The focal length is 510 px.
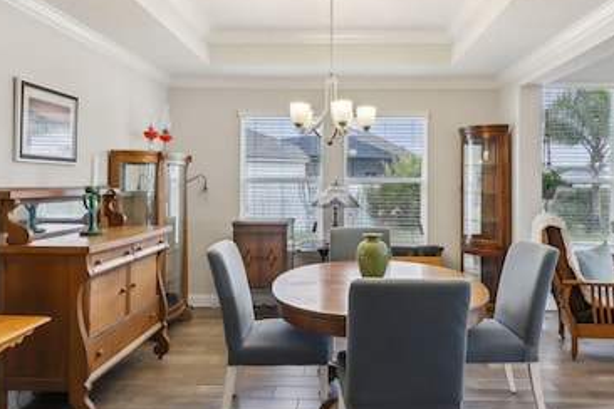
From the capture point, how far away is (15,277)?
2851 millimetres

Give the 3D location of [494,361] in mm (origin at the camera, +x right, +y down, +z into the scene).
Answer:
(967, 802, 2663)

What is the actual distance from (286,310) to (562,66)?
3.00 metres

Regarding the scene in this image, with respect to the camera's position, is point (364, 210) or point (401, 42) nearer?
point (401, 42)

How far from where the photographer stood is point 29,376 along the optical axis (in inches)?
114

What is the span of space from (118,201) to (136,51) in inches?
50.4

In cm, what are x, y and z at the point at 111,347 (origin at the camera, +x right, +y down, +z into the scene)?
(-115, 84, 315)

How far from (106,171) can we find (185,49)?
1.19 metres

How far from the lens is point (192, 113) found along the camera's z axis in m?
5.52

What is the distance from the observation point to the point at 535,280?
268 cm

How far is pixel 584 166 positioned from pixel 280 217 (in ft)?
10.4

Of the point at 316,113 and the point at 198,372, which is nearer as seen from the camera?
the point at 198,372

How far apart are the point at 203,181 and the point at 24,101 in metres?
2.57

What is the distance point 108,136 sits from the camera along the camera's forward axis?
417 cm

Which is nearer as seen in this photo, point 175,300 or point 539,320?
point 539,320

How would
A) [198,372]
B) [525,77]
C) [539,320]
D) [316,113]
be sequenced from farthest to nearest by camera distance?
[316,113] > [525,77] > [198,372] > [539,320]

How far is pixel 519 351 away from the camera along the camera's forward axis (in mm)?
2679

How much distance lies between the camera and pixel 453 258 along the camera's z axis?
5.45 meters

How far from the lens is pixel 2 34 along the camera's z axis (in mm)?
2871

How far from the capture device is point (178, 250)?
488 cm

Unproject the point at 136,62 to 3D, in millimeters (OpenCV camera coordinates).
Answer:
(-1498, -1261, 4537)

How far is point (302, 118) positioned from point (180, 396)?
1931 millimetres

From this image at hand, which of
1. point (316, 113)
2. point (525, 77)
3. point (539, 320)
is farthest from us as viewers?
point (316, 113)
